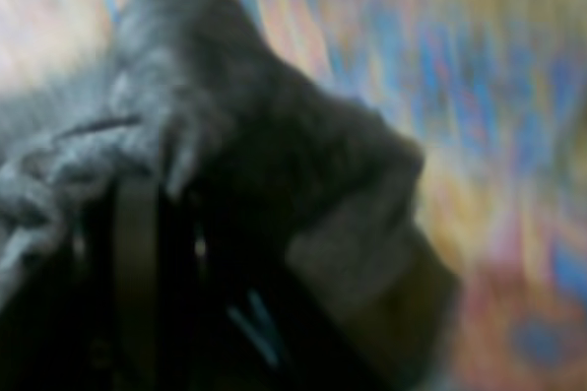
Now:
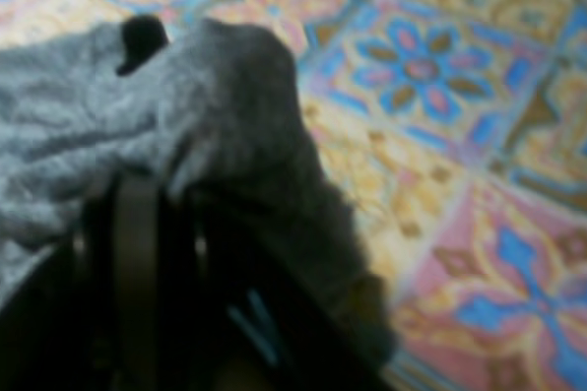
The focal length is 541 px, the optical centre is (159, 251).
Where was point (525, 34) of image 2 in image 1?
[567, 29]
